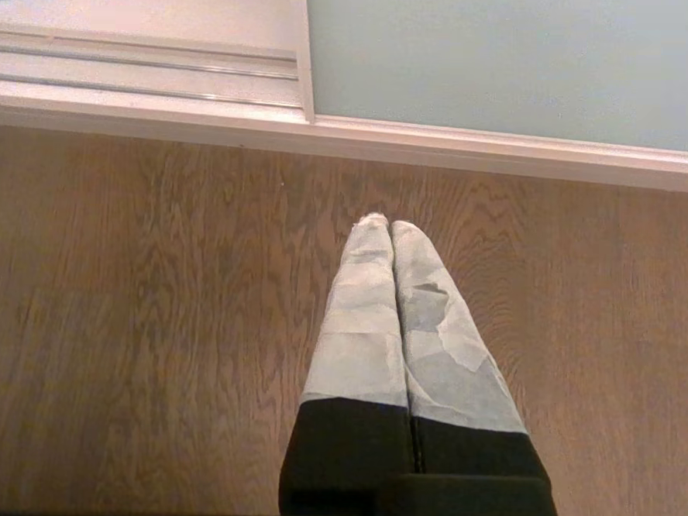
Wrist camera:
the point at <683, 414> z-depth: 65.2 cm
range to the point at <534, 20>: 43.3 cm
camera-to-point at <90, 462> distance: 60.1 cm
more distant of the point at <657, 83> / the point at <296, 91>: the point at <296, 91>
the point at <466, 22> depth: 44.1 cm
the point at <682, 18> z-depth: 41.8 cm
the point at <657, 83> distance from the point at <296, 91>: 40.7 cm
